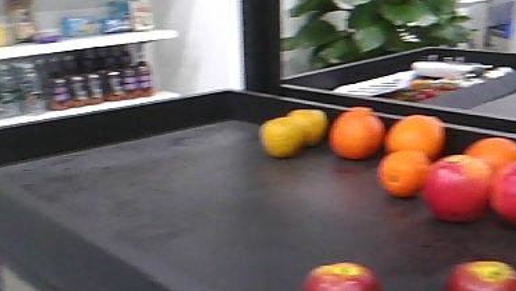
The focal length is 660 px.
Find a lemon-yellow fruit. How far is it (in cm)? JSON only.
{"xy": [315, 120], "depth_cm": 130.8}
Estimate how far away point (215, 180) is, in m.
1.143
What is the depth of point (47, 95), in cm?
307.8
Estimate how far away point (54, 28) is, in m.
3.231
